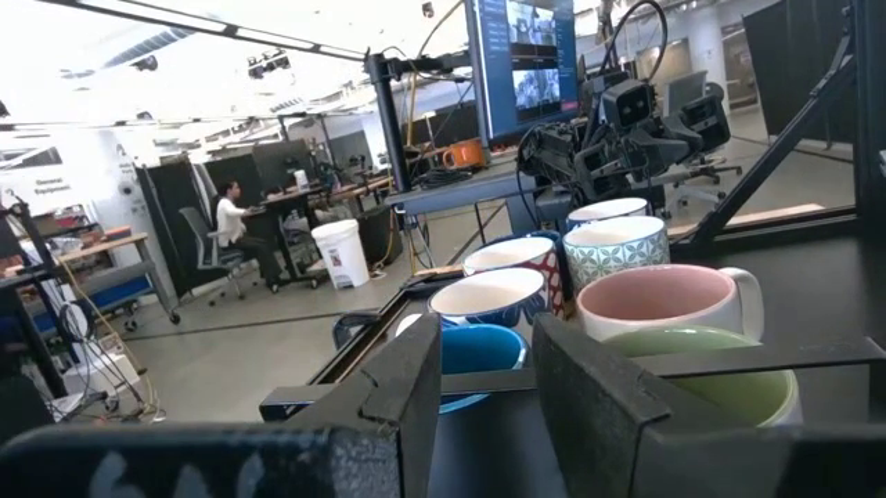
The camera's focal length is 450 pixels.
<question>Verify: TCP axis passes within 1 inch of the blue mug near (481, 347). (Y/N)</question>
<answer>N</answer>
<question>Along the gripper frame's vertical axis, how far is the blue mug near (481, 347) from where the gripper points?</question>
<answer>Move 0.085 metres down.</answer>
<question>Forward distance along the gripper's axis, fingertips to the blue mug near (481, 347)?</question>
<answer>Roughly 0.130 metres ahead of the tips.</answer>
